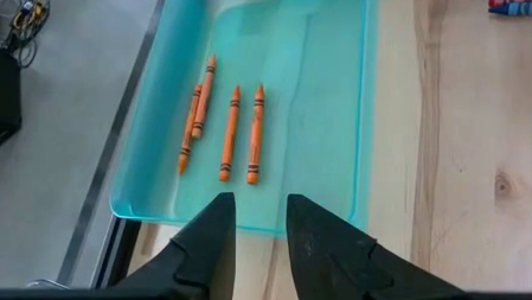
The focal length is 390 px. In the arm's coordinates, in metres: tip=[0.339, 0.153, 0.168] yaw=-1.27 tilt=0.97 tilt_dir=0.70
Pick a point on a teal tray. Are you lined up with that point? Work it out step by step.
Teal tray: at (269, 5)
Spot straight below the gripper: (382, 290)
Offset right in the image: about -0.053 m
Offset up in the image: about 0.270 m
Image right, in the arm's axes = (cos(yaw), sin(yaw)) = (cos(-1.27), sin(-1.27)) = (0.296, -0.955)
Image up, in the arm's axes = (-sin(yaw), cos(yaw)) = (0.955, 0.296)
Move = offset right * image right + offset up * image up = -0.053 * (0.296, -0.955) + 0.270 * (0.955, 0.296) = (0.242, 0.131) m
Target = tip + move = (0.339, 0.153) + (0.242, 0.131) = (0.581, 0.284) m
Length of the move = sqrt(0.242^2 + 0.131^2) = 0.275 m
Lined up (within 0.02 m)? 0.275 >= 0.02, so no
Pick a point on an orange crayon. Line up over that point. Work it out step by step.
Orange crayon: at (225, 170)
Spot straight below the gripper: (382, 290)
Offset right in the image: about -0.105 m
Offset up in the image: about 0.102 m
Image right, in the arm's axes = (cos(yaw), sin(yaw)) = (cos(-1.27), sin(-1.27)) = (0.296, -0.955)
Image up, in the arm's axes = (-sin(yaw), cos(yaw)) = (0.955, 0.296)
Move = offset right * image right + offset up * image up = -0.105 * (0.296, -0.955) + 0.102 * (0.955, 0.296) = (0.066, 0.130) m
Target = tip + move = (0.339, 0.153) + (0.066, 0.130) = (0.405, 0.283) m
Length of the move = sqrt(0.066^2 + 0.130^2) = 0.146 m
Lined up before moving (within 0.02 m)? 0.146 >= 0.02, so no
